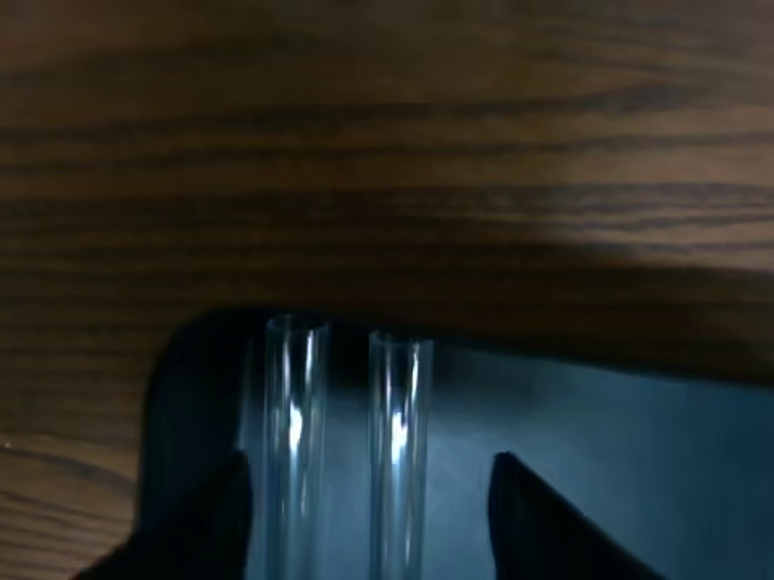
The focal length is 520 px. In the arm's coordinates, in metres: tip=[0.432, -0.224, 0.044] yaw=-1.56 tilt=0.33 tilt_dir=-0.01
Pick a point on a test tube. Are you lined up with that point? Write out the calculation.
Test tube: at (400, 355)
Where the gripper would land: (370, 395)
Gap right in the image: about 0.008 m
Gap up in the image: about 0.012 m
Image right, in the arm's axes = (cos(yaw), sin(yaw)) = (cos(-1.56), sin(-1.56)) = (0.011, -1.000)
Image up, in the arm's axes = (-sin(yaw), cos(yaw)) = (1.000, 0.011)
Move = gap right * image right + gap up * image up = 0.008 * (0.011, -1.000) + 0.012 * (1.000, 0.011) = (0.012, -0.008) m
Target = tip + move = (0.432, -0.224) + (0.012, -0.008) = (0.444, -0.232) m
Distance to move = sqrt(0.012^2 + (-0.008)^2) = 0.014 m
Lined up (within 0.02 m)? 0.014 < 0.02, so yes
